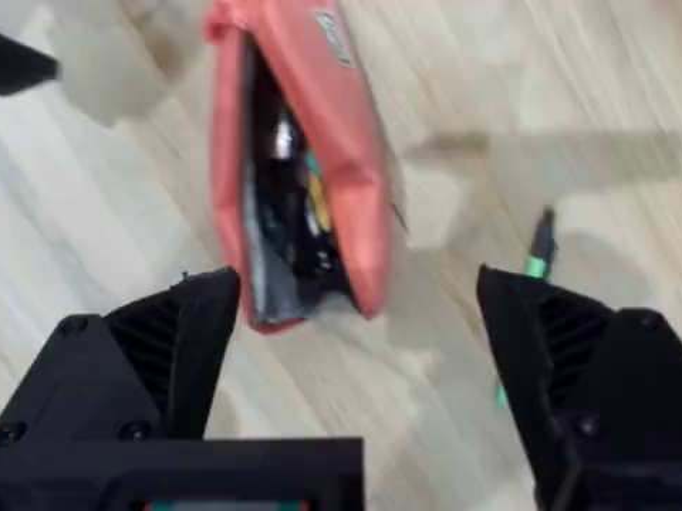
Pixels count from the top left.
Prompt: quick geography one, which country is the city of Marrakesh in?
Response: Marrakesh is in Morocco.

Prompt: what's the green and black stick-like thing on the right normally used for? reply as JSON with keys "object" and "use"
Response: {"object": "pen or marker", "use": "writing or drawing"}

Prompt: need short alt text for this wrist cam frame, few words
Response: Gripper above a pouch and pen

Prompt: Say the depth of the pen at 543,242.
Response: Around 34.2 cm

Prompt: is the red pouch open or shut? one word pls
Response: Open

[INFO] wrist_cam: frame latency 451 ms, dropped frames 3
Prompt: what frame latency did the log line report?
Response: 451 ms

Prompt: Is the spot at 240,63 or the spot at 650,290 the nearer one?
Response: The spot at 240,63

Prompt: Depth of the spot at 658,396 from the viewer?
Response: Around 11.2 cm

